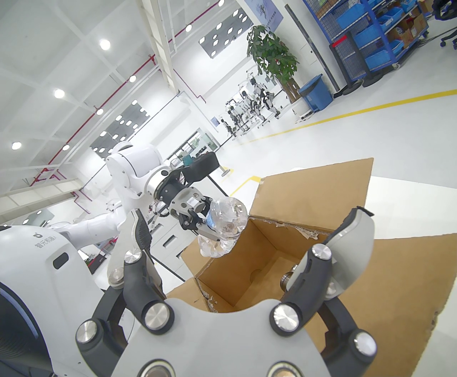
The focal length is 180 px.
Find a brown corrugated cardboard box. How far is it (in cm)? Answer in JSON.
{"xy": [230, 287], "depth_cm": 50.6}
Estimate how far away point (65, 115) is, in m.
4.39
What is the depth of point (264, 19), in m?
2.59
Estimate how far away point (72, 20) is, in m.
2.90
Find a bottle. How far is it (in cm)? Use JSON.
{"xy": [227, 215], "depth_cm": 31.3}
